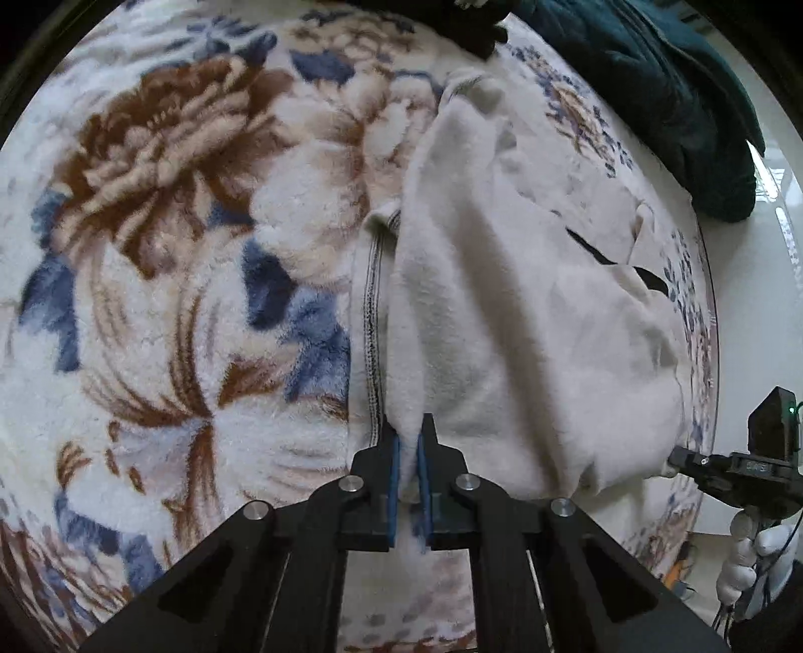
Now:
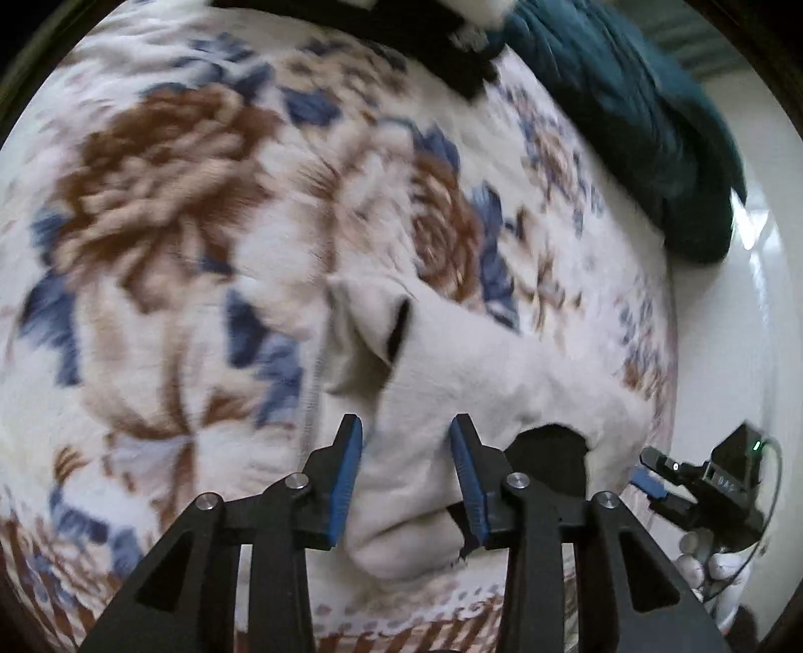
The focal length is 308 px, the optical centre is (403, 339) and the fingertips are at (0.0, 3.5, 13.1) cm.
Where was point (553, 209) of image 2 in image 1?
[585, 160]
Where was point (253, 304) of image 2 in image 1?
[276, 255]
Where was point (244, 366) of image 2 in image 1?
[268, 328]
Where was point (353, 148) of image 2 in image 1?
[372, 98]
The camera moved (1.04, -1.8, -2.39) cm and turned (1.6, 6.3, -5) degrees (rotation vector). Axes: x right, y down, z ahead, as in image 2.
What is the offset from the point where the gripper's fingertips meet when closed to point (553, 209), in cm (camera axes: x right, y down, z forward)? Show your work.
In image 1: (585, 160)
Lens distortion: too large to triangulate
Depth ≈ 26.9 cm
Right of the camera ≈ 15.4 cm
Down from the camera ≈ -13.4 cm
From the fingertips = (right, down, depth) - fingertips = (15.4, -13.4, 26.9) - (0.0, 3.5, 13.1) = (15.4, -16.9, 13.8) cm
Is that point where the fingertips would close? no
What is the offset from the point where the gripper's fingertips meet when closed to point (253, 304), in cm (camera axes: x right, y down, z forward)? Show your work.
In image 1: (276, 255)
Lens distortion: small
Corrected for the turn = (276, 255) rotated by (-1.6, -6.3, 5) degrees = (244, 247)
Parallax in y = 247 - 304 = -57 px
Pixels from centre = 247 - 339 = -92 px
Depth = (focal length × move down - pixels from centre × move ahead) / parallax = (308 × (-1.8) - (-92) × (-2.39)) / (-57) = (-554.4 - 219.88) / (-57) = -774.28 / (-57) = 13.6 cm
Right of the camera ≈ -7.3 cm
Down from the camera ≈ -1.7 cm
From the fingertips = (right, down, depth) - fingertips = (-7.3, -1.7, 13.6) - (0.0, 3.5, 13.1) = (-7.3, -5.2, 0.5) cm
Is that point where the fingertips would close? no
